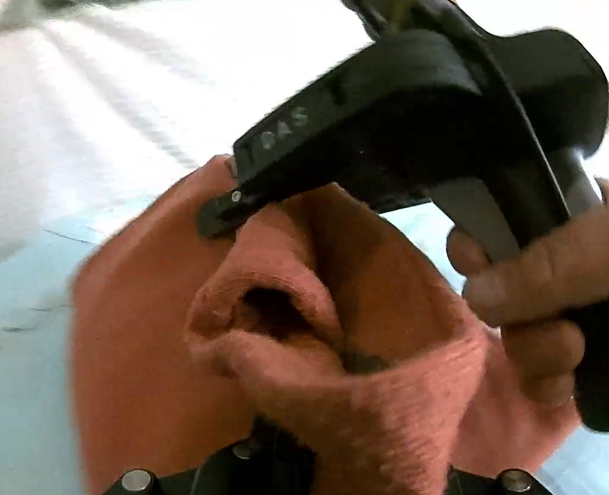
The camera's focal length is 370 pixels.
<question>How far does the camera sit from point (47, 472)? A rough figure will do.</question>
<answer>~7 inches</answer>
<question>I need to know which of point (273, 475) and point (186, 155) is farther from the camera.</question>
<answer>point (186, 155)</answer>
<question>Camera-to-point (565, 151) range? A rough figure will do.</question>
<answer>~3 inches</answer>
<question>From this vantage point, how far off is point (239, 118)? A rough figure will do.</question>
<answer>~16 inches</answer>
